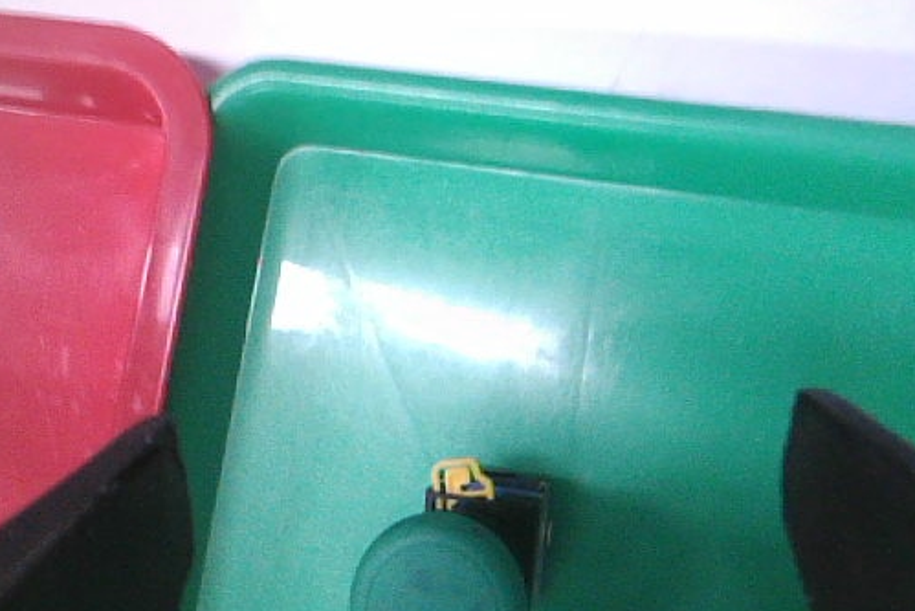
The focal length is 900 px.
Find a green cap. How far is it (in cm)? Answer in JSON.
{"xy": [437, 595], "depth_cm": 18.7}
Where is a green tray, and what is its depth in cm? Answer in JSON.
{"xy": [587, 292], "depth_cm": 26.8}
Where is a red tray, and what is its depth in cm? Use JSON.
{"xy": [54, 138], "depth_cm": 30.2}
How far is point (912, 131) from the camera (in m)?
0.23
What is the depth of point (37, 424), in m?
0.29
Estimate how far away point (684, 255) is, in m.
0.26
